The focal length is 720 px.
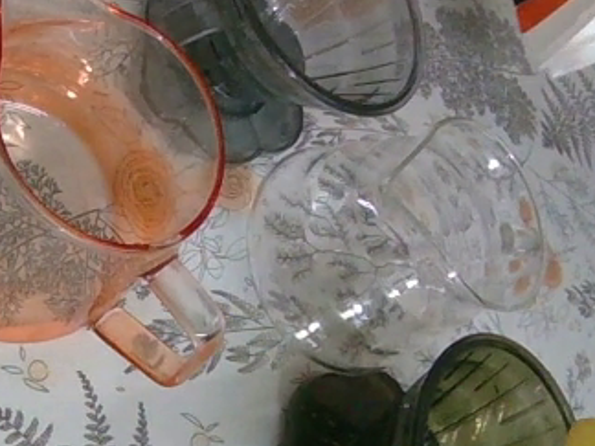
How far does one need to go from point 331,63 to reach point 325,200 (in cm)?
6.7

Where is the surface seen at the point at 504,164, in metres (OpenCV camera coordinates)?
(0.130, -0.038, 0.481)

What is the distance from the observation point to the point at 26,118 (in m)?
0.26

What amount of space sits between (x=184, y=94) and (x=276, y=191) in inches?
4.68

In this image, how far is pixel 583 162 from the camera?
57.1 cm

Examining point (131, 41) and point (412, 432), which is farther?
point (412, 432)

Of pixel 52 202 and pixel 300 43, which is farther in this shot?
pixel 300 43

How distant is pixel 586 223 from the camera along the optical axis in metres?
0.55

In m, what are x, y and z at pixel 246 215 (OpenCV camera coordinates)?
(-0.024, -0.004, 0.329)

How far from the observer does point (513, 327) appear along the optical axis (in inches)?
17.75

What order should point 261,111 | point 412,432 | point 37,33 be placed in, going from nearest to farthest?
point 37,33
point 412,432
point 261,111

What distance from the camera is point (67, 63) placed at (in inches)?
9.27

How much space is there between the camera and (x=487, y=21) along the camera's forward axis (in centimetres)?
53.6

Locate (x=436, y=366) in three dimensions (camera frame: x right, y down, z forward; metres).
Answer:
(0.048, 0.050, 0.264)

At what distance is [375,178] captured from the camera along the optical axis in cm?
38.6

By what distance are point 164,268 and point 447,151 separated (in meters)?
0.25

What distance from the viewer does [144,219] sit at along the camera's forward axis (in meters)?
0.29

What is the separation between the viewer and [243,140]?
33.1cm

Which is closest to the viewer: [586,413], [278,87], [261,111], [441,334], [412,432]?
[412,432]

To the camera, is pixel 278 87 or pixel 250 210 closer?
pixel 278 87

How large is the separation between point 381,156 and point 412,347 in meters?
0.10

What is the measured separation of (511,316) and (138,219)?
258mm

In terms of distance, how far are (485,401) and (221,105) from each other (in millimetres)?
170
